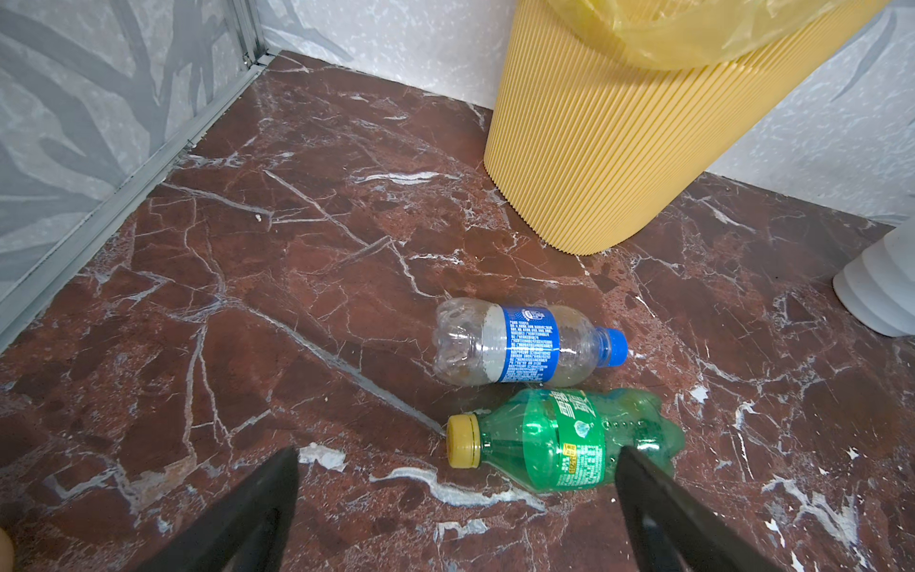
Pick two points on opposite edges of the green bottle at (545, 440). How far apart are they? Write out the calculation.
True span ~ 16.0 cm
Opposite edges: (447, 441), (684, 439)
Apparent span = sqrt((684 - 447)**2 + (441 - 439)**2) = 237 px
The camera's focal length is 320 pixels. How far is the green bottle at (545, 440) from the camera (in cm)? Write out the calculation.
Distance from the camera = focal length * true span / apparent span = 320 * 16.0 / 237 = 21.6 cm
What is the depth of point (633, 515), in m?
0.085
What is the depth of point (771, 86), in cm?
21.5
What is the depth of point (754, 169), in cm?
53.8
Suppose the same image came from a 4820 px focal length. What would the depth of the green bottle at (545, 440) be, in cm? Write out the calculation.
Distance from the camera = focal length * true span / apparent span = 4820 * 16.0 / 237 = 325.4 cm
